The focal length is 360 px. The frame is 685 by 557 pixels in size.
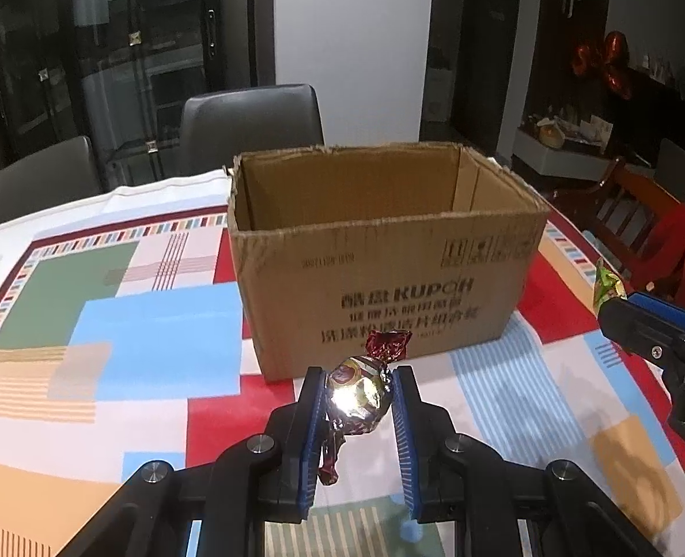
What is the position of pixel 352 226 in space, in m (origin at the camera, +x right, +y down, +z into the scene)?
(0.006, -0.030, 0.208)

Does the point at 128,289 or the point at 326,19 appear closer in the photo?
the point at 128,289

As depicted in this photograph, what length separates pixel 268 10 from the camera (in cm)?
99.5

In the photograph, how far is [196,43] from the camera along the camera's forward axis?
1.10m

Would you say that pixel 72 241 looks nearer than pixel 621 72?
Yes

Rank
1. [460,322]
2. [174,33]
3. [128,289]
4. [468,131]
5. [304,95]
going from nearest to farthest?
[460,322], [128,289], [304,95], [174,33], [468,131]

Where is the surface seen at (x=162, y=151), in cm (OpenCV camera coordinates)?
(-82.3, -57.5, 139.1)

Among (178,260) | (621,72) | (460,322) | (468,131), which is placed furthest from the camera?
(468,131)

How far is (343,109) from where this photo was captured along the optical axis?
1.30m

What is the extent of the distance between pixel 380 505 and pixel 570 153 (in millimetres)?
2456

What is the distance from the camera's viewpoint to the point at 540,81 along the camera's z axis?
1.94 meters

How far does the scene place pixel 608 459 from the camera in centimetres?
21.9

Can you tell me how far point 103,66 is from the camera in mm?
1048

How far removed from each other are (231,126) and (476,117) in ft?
9.03

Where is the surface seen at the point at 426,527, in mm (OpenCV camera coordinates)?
(58, 177, 201)

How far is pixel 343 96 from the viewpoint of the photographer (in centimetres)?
126.4

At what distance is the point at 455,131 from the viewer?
3166 mm

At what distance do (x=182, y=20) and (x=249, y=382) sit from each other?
1.44m

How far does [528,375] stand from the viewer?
0.30m

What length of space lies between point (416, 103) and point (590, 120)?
5.818ft

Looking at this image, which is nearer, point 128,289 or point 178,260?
point 128,289

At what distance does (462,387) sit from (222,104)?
872 millimetres

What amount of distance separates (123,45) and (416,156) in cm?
146.2
